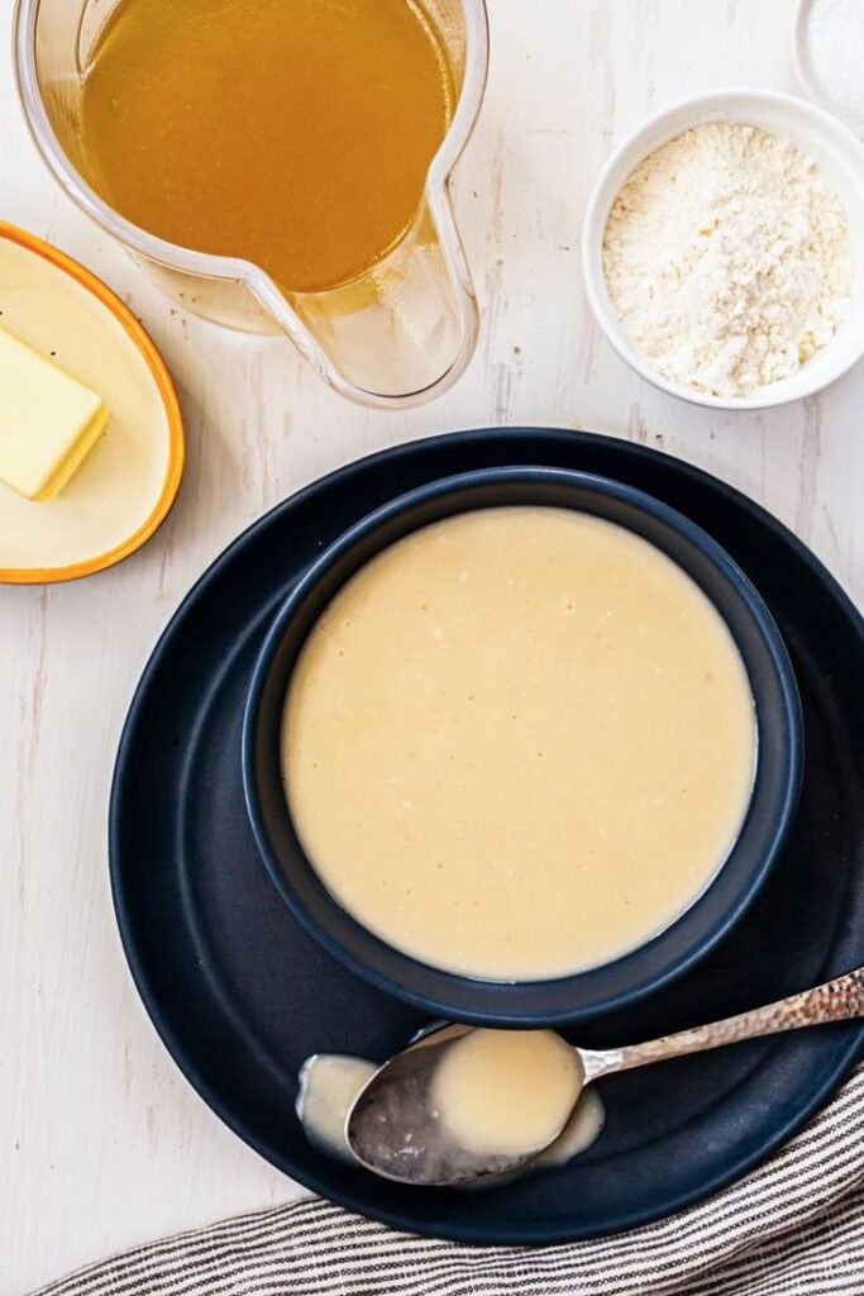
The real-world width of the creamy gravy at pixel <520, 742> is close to 12.9 cm.
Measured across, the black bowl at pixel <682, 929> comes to 15.1 cm.
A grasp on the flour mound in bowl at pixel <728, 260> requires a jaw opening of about 7.1 cm.
